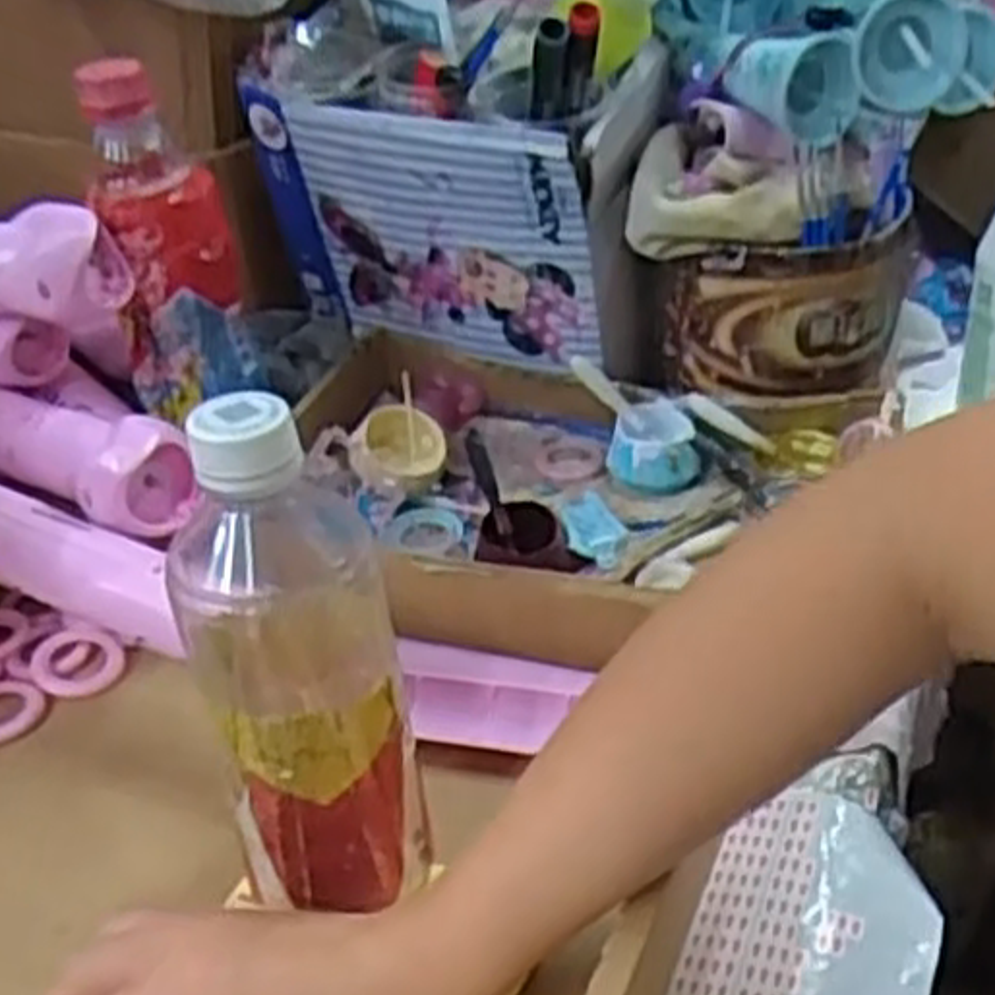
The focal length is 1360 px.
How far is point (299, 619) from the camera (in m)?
0.417
